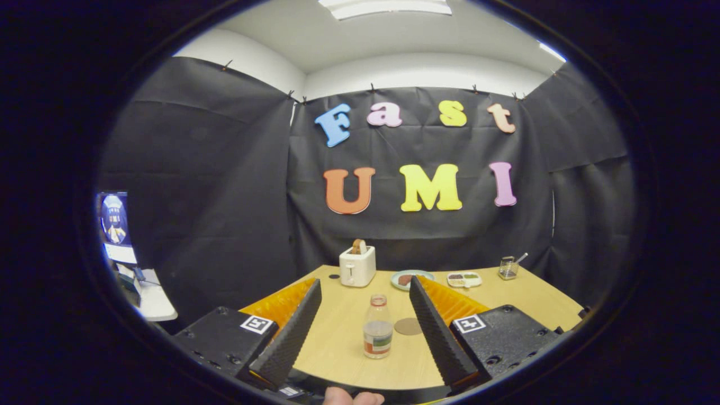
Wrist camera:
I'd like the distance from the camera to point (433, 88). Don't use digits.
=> forty-two inches
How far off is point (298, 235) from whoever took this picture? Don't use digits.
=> forty-four inches
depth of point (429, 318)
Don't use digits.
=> four inches
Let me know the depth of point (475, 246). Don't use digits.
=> thirty-six inches
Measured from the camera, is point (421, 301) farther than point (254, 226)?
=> no
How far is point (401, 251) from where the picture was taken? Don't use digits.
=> thirty-eight inches
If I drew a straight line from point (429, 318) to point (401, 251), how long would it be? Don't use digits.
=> thirty-six inches
